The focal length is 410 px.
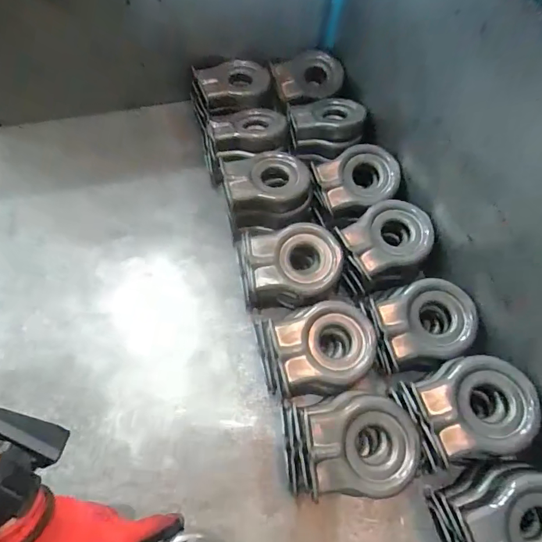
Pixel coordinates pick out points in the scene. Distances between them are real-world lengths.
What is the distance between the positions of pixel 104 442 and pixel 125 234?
0.940 feet

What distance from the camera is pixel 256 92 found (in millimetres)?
653

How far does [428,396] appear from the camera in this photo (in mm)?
422

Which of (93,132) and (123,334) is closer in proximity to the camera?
(123,334)

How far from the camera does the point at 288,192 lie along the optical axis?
55.1cm

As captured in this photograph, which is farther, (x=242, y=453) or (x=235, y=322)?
(x=235, y=322)

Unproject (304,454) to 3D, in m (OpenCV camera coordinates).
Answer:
(0.034, 0.187, 0.416)

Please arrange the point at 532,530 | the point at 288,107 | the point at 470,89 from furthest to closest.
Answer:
the point at 470,89 > the point at 288,107 > the point at 532,530

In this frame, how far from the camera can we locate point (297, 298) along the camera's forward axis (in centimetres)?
54.6

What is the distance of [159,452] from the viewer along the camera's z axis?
1.552 ft

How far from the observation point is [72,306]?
546 mm

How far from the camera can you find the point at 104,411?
0.49 m

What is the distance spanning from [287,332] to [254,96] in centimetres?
39.3

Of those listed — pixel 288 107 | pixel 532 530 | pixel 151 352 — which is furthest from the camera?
pixel 288 107

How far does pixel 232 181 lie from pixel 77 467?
392 mm

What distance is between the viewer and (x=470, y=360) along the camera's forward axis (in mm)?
439

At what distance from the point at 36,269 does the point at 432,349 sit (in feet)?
1.76

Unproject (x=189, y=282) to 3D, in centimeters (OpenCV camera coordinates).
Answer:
(-11.5, 1.7, 57.8)

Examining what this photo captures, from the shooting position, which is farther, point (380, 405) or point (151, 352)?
point (151, 352)

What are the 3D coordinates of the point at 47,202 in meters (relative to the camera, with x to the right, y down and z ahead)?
(-0.342, -0.106, 0.626)

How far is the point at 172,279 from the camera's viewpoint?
22.78 inches

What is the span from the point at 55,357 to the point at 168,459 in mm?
191

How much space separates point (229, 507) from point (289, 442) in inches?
3.89
